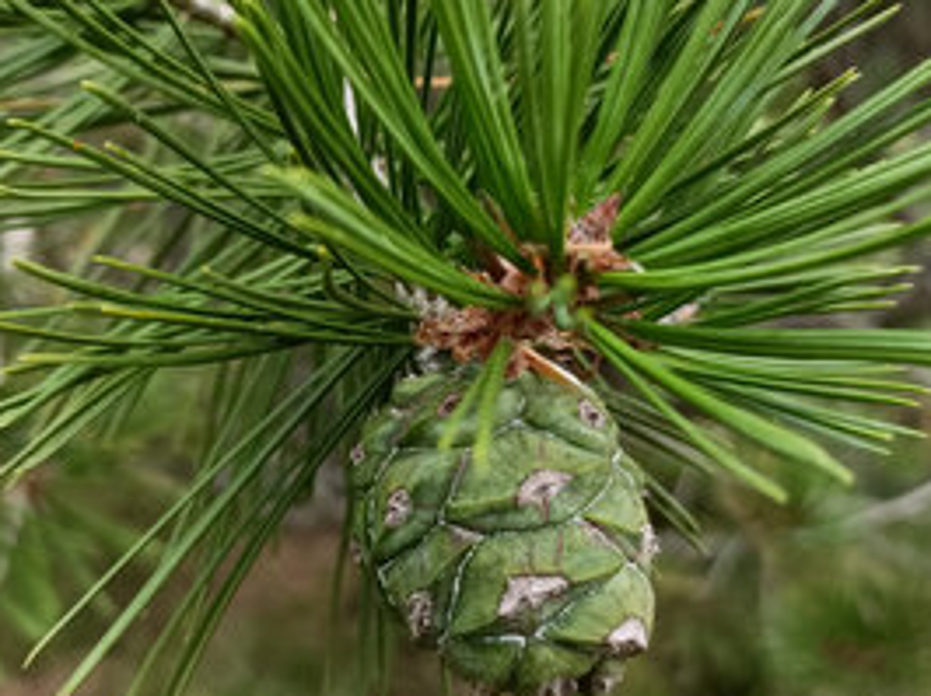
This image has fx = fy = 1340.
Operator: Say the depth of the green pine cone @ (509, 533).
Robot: 225 millimeters
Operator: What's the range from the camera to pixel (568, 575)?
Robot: 222 millimeters
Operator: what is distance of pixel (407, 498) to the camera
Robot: 228 millimeters
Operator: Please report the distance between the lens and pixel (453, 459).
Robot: 227 millimeters
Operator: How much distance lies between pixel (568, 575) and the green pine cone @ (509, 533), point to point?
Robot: 12 millimeters
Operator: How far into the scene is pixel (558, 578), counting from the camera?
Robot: 221 millimeters
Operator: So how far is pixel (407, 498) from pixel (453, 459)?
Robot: 10 millimeters
